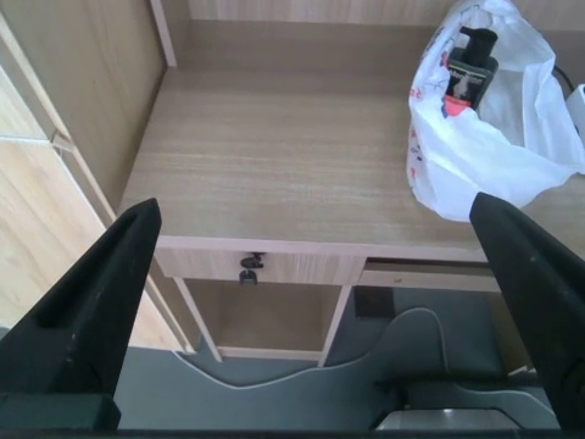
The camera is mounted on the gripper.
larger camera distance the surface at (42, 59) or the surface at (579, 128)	the surface at (579, 128)
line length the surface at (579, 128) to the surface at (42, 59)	65.4 cm
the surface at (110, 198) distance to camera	53.9 cm
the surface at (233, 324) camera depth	103.7 cm
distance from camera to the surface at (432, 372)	110.6 cm
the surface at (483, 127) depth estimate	42.6 cm
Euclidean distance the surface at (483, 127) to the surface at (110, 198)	46.0 cm
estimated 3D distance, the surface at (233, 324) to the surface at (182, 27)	69.2 cm
